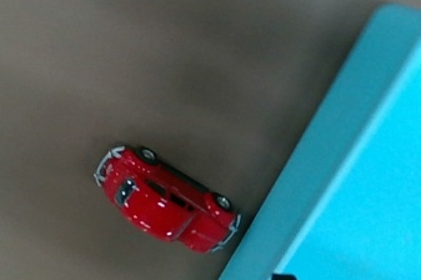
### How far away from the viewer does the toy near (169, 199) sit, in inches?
13.6

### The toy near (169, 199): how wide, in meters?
0.051

